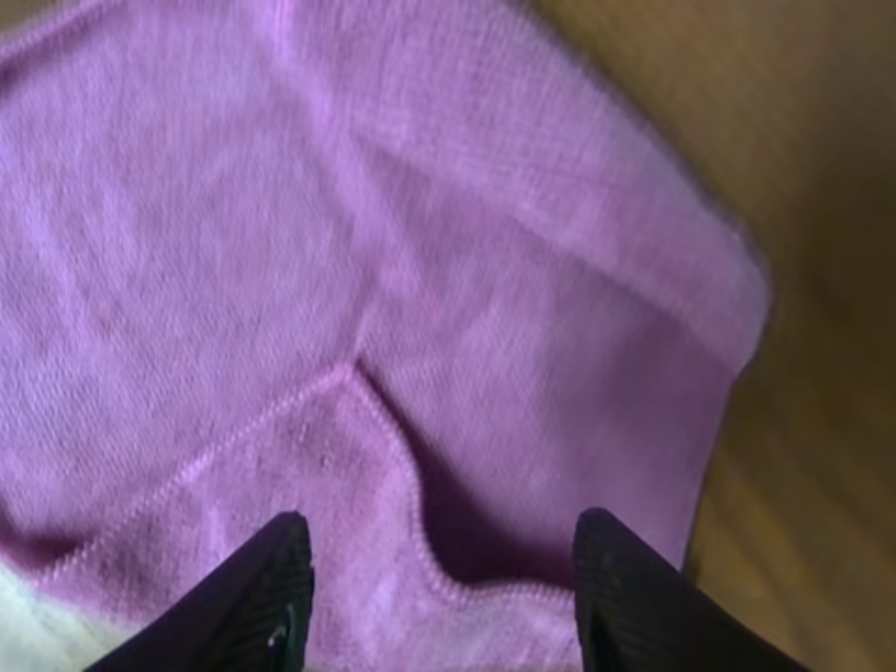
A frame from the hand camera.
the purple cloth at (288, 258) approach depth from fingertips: 11.7 centimetres
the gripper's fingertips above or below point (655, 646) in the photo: above
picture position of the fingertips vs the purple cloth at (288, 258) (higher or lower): lower
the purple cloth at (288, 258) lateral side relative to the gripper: left
